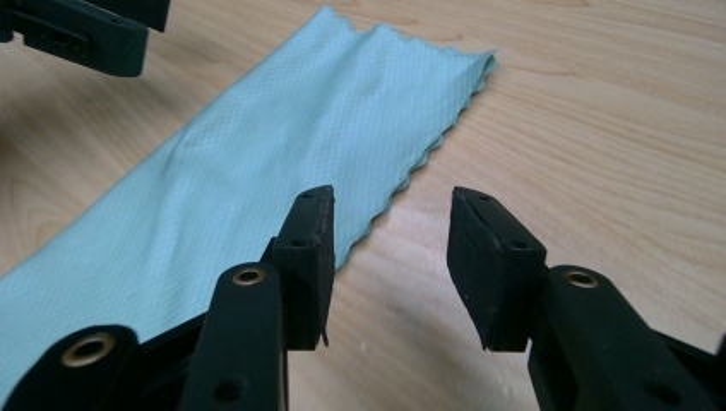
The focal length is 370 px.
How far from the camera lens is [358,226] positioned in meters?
0.155

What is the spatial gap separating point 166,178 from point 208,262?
0.192 feet

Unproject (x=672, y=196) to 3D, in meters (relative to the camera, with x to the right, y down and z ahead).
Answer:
(0.120, -0.004, 0.143)

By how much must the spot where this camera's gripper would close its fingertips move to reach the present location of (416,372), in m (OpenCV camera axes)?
(0.009, 0.048, 0.009)

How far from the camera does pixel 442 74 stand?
199 mm

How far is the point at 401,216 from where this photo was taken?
15.5cm

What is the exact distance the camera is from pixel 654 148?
0.513ft

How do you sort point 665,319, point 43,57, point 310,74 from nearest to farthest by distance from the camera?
1. point 665,319
2. point 310,74
3. point 43,57

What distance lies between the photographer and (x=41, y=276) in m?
0.164

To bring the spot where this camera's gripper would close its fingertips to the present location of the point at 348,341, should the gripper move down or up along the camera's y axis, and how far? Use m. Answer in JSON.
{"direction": "down", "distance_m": 0.041}

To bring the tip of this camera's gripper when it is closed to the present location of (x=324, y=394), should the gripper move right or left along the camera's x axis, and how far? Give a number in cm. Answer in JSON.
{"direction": "left", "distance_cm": 2.1}

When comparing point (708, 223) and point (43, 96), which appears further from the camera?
point (43, 96)

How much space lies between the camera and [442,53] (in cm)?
20.7

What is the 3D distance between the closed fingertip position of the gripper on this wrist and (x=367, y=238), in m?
0.041

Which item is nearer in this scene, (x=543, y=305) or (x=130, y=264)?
(x=543, y=305)

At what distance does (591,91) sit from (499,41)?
5.9 cm

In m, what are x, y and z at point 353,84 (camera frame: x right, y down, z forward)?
(-0.005, -0.066, 0.205)

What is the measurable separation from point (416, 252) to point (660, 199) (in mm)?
96

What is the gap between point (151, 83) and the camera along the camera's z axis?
0.770 feet

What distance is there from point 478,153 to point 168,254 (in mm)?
144

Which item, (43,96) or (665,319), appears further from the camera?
(43,96)

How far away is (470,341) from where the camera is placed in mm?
125

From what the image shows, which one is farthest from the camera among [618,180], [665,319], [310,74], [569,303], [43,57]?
[43,57]

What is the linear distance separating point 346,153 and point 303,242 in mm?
105

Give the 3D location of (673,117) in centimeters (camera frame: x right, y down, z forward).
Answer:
(13.8, -3.9, 16.4)

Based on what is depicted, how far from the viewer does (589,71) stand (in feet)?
0.612

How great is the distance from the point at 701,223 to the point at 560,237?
0.050m
